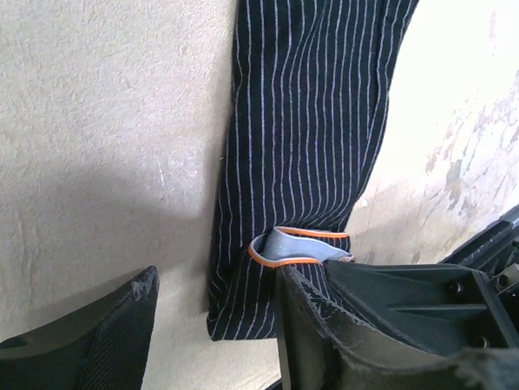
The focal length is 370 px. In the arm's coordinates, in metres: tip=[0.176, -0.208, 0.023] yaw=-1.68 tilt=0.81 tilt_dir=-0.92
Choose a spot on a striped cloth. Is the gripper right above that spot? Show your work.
Striped cloth: pixel (314, 52)
Where the gripper would land: (197, 258)
Offset right in the image ≈ 0.058 m
Offset up in the image ≈ 0.087 m
Image right, in the arm's axes = (cos(yaw), sin(yaw)) = (cos(-1.68), sin(-1.68)) = (-0.109, -0.994)
Image up, in the arm's axes = (-sin(yaw), cos(yaw)) = (0.994, -0.109)
Move = offset right * image right + offset up * image up = 0.058 * (-0.109, -0.994) + 0.087 * (0.994, -0.109) = (0.080, -0.067) m
New position = tip + move = (0.176, -0.208) + (0.080, -0.067) = (0.256, -0.275) m
Length of the move = sqrt(0.080^2 + (-0.067)^2) = 0.104 m
Lined up (within 0.02 m)? 0.104 >= 0.02, so no
